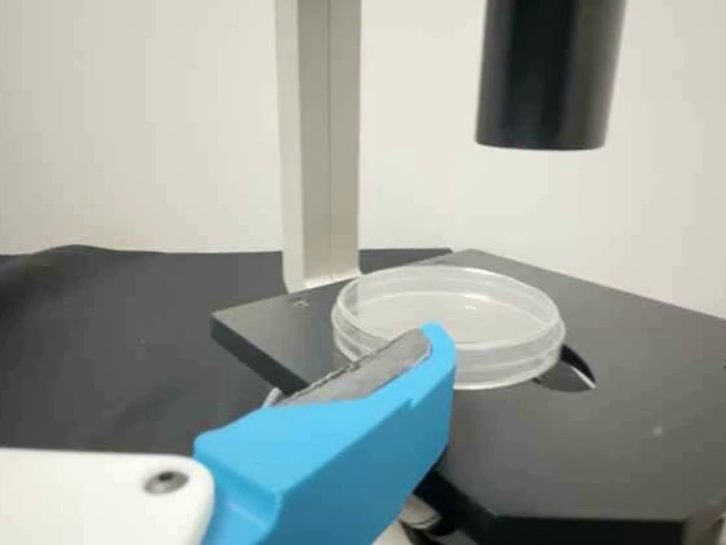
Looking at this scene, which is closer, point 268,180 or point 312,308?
point 312,308

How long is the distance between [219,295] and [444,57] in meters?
0.479

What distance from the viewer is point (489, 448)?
15.3 cm

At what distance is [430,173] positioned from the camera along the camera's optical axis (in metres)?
0.898

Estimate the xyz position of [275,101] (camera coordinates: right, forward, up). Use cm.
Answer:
(-13.9, 89.6, 27.1)

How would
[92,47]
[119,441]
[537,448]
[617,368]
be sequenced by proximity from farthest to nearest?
[92,47] → [119,441] → [617,368] → [537,448]

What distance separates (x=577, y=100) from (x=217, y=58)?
31.25 inches

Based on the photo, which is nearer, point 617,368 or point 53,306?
point 617,368

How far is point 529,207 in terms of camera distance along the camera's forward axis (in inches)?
32.60

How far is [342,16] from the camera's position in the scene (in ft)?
0.952

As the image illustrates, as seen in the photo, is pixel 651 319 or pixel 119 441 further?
pixel 119 441

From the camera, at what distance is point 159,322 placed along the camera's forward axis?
0.662 metres

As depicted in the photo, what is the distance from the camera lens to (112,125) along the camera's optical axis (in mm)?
886

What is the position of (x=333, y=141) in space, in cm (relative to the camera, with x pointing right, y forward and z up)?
(-1.6, 30.5, 7.1)

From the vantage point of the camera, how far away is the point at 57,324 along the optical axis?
0.649 m

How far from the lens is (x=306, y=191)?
301 mm

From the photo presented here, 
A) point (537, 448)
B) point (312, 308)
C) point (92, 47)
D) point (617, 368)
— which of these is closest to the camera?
point (537, 448)

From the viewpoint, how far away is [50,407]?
19.57 inches

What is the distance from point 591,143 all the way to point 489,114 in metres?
0.036

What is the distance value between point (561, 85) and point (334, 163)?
14.9cm

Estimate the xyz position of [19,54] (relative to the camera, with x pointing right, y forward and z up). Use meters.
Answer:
(-0.503, 0.845, 0.319)

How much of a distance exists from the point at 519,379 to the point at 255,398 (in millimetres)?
360

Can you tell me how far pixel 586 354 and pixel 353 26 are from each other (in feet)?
0.661
